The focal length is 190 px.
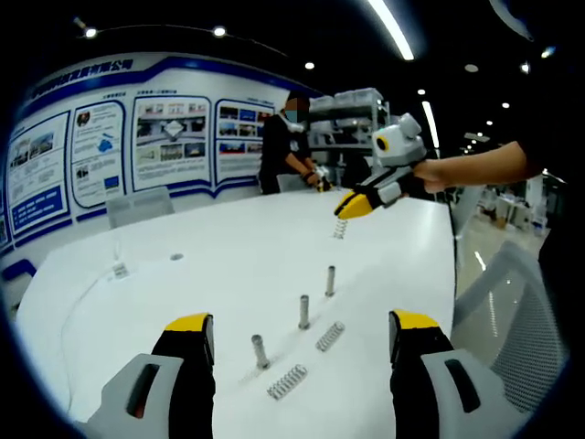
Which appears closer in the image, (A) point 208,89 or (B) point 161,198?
(B) point 161,198

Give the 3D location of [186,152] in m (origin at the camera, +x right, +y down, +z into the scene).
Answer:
(-1.265, -0.811, 1.824)

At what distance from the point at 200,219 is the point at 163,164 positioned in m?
1.464

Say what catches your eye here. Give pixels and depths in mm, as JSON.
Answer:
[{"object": "pins", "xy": [304, 312], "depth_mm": 247}]

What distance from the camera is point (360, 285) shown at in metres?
0.358

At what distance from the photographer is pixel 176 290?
12.53 inches

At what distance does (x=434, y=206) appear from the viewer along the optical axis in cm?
116.1

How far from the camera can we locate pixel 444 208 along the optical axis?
1.116 meters

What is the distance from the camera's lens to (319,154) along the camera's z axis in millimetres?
3399

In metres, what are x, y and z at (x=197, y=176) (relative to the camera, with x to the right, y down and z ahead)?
(-1.180, -0.561, 2.004)

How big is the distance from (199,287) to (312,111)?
9.624ft

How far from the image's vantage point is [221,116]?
78.78 inches

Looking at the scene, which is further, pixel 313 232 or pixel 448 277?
pixel 313 232

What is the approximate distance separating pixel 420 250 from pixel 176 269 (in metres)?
0.671

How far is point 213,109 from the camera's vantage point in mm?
1893

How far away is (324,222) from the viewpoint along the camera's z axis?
75.6 cm

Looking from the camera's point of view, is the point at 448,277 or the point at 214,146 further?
the point at 214,146

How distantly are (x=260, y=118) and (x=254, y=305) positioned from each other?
8.925 ft
